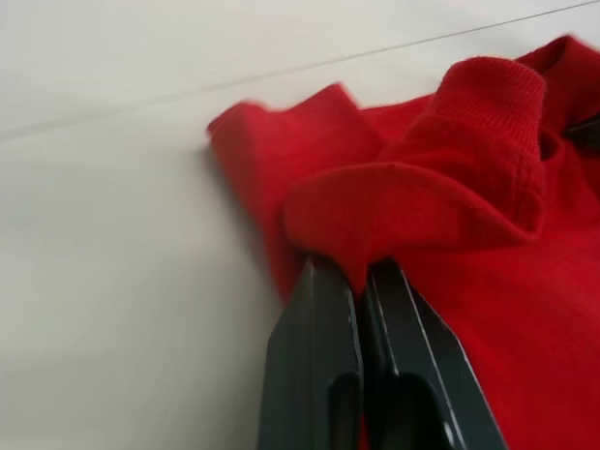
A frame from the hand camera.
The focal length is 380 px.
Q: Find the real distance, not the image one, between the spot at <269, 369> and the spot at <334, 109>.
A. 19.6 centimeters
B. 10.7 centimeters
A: B.
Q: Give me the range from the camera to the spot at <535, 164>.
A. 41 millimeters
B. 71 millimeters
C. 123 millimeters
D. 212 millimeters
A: B.
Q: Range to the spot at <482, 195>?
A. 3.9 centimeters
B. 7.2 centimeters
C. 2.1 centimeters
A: B.
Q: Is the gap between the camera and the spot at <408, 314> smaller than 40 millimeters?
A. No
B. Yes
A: A.
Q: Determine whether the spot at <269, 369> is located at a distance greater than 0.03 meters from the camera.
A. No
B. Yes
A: B.
